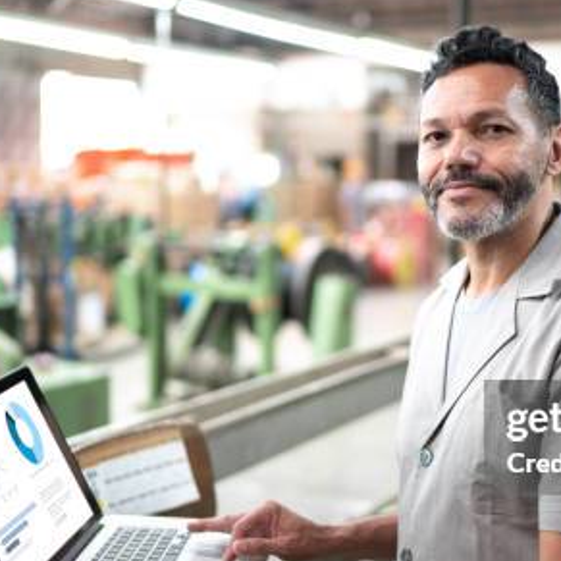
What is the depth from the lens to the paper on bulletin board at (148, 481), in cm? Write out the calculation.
Edge pixels: (95, 496), (192, 466)
Actual size parallel to the image plane ≈ 23.0 cm
Size in pixels = √((192 − 95)² + (496 − 466)²) = 102 px
Focal length ≈ 1010 px
Distance = focal length × actual size / size in pixels = 1010 × 23.0 / 102 = 227.7 cm
